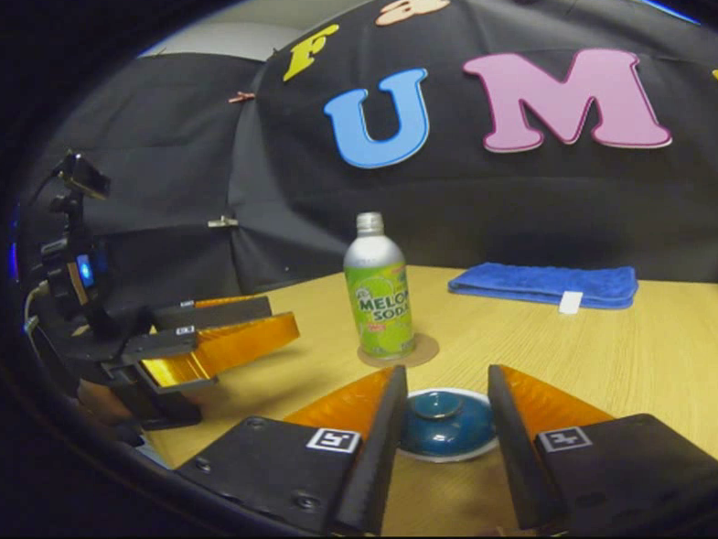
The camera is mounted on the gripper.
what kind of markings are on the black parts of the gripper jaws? black-and-white square tags
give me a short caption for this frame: Gripper reaching for a blue dish
How far from the camera would you say the point at column 533, row 412 is? Measure in m. Leave out the unit. 0.074
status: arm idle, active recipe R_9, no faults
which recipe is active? R_9
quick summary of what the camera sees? A gripper is over a shiny blue dish on a wooden table, with a melon soda bottle, a folded blue cloth and another gripper nearby, and colourful letters on a black backdrop.
Tell me how far into the scene the folded blue cloth @ column 543, row 283 sits, measured from the camera. Measure in m. Leave out the unit. 0.391
